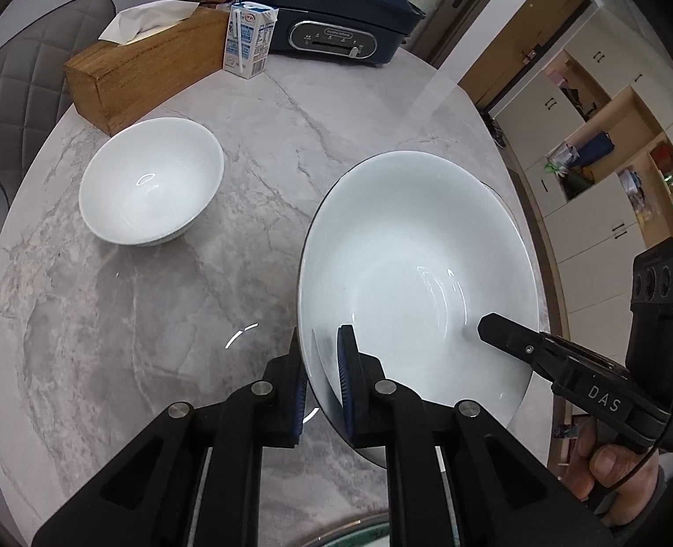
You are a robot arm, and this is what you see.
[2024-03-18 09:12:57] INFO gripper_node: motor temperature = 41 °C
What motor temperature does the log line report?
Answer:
41 °C
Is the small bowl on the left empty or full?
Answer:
Empty
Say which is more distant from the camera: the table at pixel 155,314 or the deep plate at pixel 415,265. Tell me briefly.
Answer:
Looks like the table.
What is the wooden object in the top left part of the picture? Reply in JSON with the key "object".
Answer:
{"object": "tissue box"}
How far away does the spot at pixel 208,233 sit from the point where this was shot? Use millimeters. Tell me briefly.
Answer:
About 229 mm.
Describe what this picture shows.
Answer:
A black gripper holds a large white bowl over a grey marble-patterned table, with a smaller white bowl, a tissue box, a drink carton and a dark blue appliance further back, while a hand grips a second black device marked DAS on the right.
